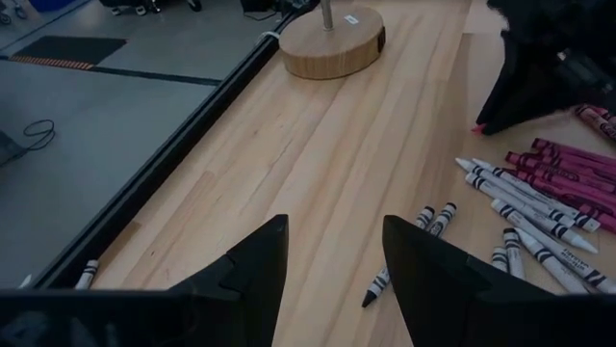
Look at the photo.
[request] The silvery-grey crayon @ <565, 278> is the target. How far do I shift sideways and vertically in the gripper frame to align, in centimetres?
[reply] The gripper should go 14.7 cm right and 6.9 cm down.
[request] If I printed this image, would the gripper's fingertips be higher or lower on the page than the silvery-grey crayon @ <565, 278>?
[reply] In the image, the gripper's fingertips appear higher than the silvery-grey crayon @ <565, 278>.
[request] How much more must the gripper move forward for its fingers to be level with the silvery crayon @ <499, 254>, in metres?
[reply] Still 0.081 m.
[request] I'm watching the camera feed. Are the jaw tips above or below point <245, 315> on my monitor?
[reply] The jaw tips appear above point <245, 315> in the shot.
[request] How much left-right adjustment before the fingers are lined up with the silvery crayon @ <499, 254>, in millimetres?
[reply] Approximately 116 mm right.
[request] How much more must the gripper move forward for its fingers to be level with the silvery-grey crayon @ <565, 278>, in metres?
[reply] Something like 0.062 m.
